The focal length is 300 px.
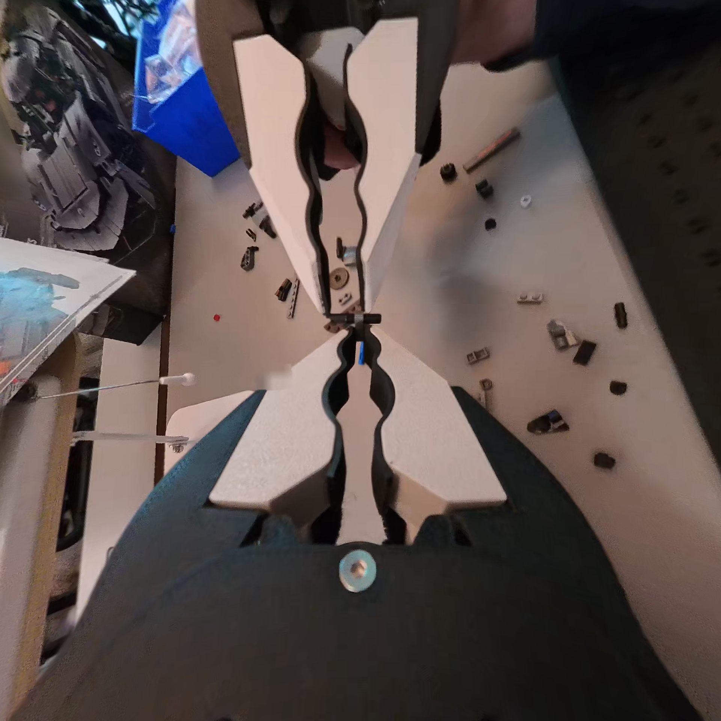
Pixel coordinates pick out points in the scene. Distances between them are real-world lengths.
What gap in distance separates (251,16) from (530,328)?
0.226m

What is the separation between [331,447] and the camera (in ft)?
0.246

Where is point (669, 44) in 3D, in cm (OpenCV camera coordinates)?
(20.6, -21.1, 20.1)

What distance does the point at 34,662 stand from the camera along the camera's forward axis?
0.169 meters

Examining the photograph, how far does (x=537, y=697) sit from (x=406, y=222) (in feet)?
1.014

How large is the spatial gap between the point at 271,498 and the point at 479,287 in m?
0.236

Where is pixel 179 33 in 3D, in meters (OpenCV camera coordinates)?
(-0.191, -0.345, 0.319)

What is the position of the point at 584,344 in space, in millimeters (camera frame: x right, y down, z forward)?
(153, -11, 207)

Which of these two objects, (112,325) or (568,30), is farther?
(112,325)

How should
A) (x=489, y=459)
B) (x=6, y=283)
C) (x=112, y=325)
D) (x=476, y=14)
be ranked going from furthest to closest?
(x=112, y=325), (x=6, y=283), (x=476, y=14), (x=489, y=459)

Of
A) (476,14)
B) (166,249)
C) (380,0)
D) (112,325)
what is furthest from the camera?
(166,249)

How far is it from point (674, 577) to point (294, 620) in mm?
239

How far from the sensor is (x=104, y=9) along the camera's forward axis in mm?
2114

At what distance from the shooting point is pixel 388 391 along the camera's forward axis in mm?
95

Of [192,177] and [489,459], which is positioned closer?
[489,459]

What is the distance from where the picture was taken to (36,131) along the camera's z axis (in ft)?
1.131

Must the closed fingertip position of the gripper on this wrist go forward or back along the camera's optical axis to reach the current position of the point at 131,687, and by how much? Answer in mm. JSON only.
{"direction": "back", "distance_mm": 113}

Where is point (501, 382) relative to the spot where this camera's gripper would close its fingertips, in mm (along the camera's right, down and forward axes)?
(106, 32, 76)

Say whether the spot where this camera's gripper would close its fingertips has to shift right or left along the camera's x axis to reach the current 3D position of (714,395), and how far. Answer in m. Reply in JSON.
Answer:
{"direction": "right", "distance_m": 0.195}

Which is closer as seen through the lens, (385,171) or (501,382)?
(385,171)

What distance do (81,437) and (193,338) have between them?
0.201 m

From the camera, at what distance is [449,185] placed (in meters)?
0.279

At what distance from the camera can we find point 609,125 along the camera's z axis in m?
0.212

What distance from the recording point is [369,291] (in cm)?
13.2

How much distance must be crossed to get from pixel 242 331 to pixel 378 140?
0.296 meters

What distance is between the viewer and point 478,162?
269 mm

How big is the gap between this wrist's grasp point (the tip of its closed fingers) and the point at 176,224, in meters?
0.481
